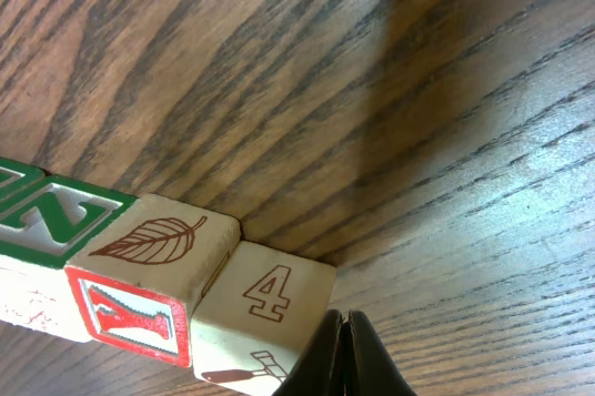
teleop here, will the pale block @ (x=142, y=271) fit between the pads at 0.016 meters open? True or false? False.
